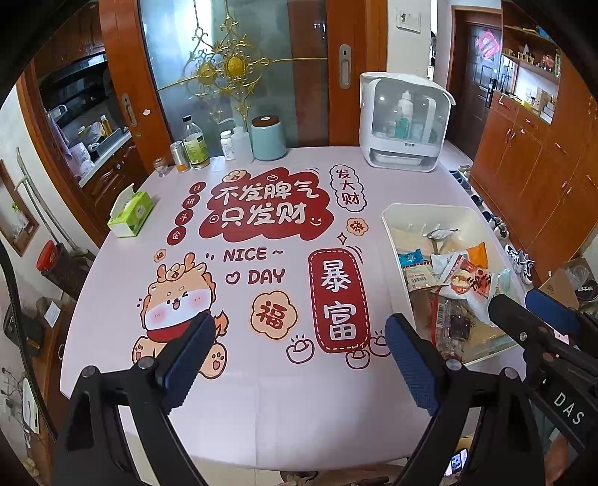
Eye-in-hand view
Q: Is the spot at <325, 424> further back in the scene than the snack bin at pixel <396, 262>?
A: no
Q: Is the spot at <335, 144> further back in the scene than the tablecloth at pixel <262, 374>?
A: yes
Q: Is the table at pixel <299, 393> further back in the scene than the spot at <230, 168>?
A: no
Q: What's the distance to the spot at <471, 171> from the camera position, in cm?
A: 166.3 cm
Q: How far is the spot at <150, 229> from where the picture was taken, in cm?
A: 52.4 cm
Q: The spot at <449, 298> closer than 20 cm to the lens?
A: no
